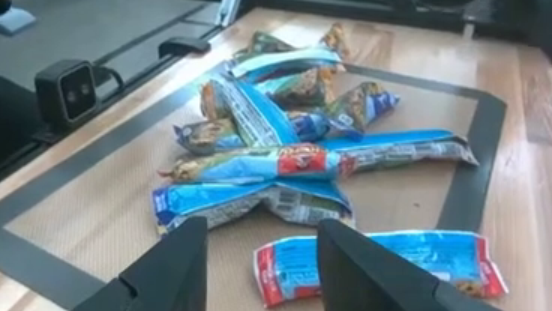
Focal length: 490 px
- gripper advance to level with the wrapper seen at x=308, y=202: 18 centimeters
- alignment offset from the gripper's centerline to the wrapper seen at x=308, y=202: right by 5 centimeters / down by 8 centimeters
